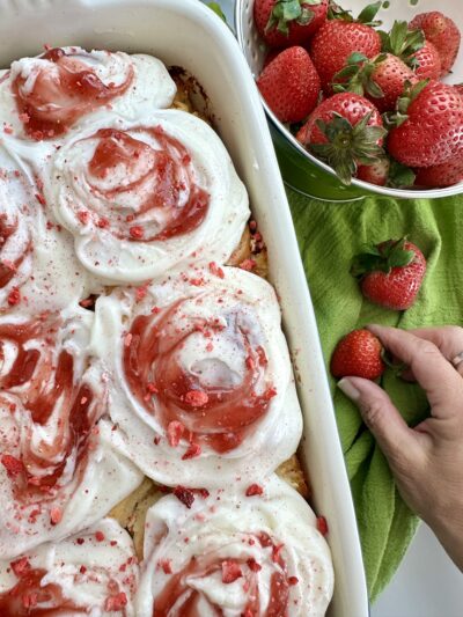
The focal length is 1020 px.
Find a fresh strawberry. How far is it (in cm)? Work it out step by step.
Position in the image: (345, 133)
Edges: (315, 110), (377, 160)
Span in pixels = sqrt((377 - 315)^2 + (160 - 110)^2) = 80 px
True span ≈ 4.2 cm
Depth = focal length * true span / span in pixels = 1020 * 4.2 / 80 = 53.5 cm
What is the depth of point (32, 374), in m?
0.499
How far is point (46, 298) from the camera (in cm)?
51.1
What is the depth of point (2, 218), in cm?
50.0
